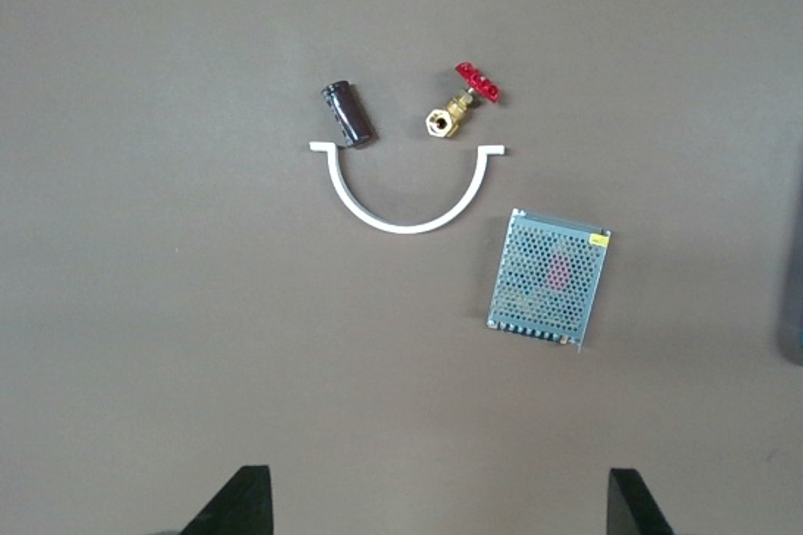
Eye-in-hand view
the perforated metal box at (553, 256) forward distance from tips along the gripper's pointing direction:
42.1 cm.
the perforated metal box at (553, 256) alignment move from the tool axis:
8.9 cm to the right, then 5.3 cm up.
